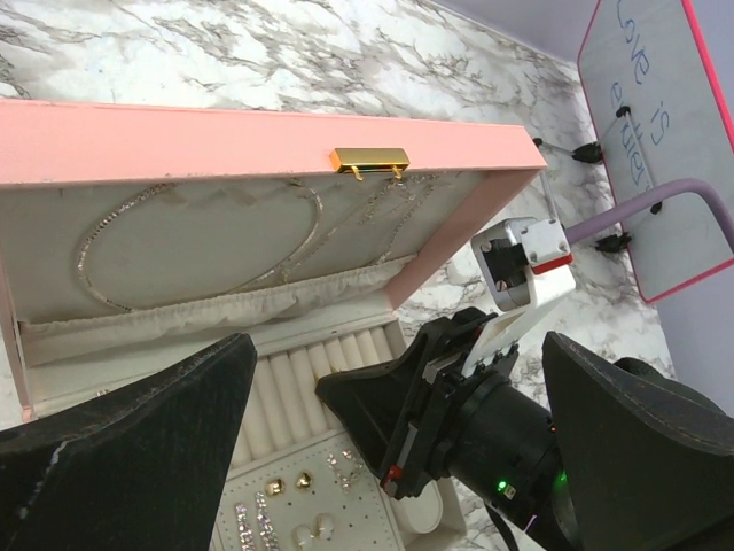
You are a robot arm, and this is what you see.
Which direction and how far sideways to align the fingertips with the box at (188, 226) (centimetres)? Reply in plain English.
Estimate: 8 cm left.

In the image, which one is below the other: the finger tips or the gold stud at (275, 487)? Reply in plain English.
In the image, the gold stud at (275, 487) is below the finger tips.

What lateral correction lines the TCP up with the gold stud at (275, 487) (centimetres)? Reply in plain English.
Roughly 8 cm left for the gold stud at (275, 487).

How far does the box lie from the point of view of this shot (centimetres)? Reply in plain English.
It's about 20 cm away.

